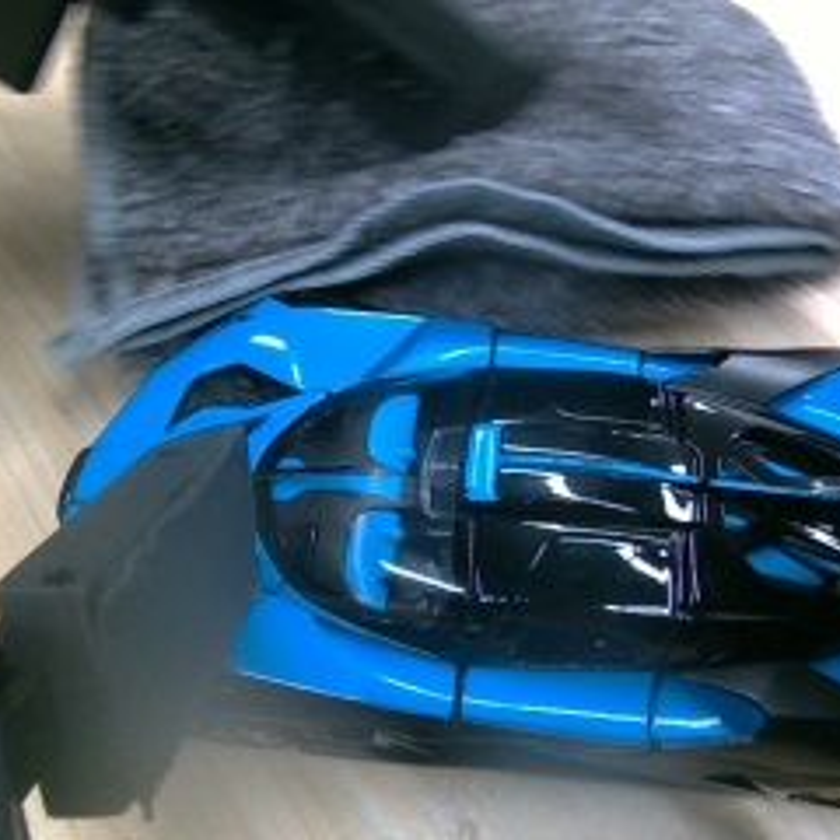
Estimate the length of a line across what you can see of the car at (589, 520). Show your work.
True size ~ 6.3 cm
Opposite edges: (581, 772), (596, 345)
Size in pixels = sqrt((596 - 581)**2 + (772 - 345)**2) = 427 px
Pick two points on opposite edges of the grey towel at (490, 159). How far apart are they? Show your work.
True size ~ 13.5 cm
Opposite edges: (90, 182), (834, 140)
Size in pixels = sqrt((834 - 90)**2 + (182 - 140)**2) = 745 px
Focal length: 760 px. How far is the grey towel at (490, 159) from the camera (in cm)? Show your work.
Distance from the camera = focal length * true size / size in pixels = 760 * 13.5 / 745 = 13.8 cm
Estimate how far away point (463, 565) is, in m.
0.098
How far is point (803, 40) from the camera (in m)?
0.221
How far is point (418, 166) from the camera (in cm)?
13.0
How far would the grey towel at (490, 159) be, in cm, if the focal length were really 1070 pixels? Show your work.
Distance from the camera = focal length * true size / size in pixels = 1070 * 13.5 / 745 = 19.4 cm
